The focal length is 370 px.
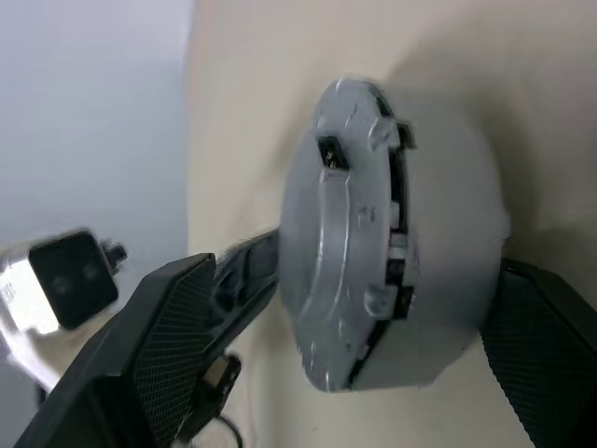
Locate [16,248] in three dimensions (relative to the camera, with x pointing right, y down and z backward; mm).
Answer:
(-125, 10, -164)

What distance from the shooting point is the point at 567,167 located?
7.9cm

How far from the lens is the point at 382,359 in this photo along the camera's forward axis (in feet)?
0.26

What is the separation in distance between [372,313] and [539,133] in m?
0.06

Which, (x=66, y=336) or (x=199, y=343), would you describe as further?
(x=66, y=336)

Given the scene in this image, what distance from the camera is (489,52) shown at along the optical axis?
0.317 feet

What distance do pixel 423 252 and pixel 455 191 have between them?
0.052 feet

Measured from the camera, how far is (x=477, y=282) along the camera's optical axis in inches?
3.00

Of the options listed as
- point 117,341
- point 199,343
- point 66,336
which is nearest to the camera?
point 117,341

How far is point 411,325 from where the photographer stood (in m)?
0.07

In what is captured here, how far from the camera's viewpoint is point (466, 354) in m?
0.09

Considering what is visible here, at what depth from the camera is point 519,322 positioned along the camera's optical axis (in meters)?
0.07

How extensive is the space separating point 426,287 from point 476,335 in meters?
0.03

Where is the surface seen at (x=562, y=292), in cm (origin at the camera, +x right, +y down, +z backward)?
(5.1, 1.3, -6.9)

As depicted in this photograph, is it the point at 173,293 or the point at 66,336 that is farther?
the point at 66,336

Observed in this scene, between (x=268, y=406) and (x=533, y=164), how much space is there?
0.23 meters

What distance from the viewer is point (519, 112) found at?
89 millimetres

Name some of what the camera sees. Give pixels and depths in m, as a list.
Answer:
- motor housing (438,281): 0.072 m
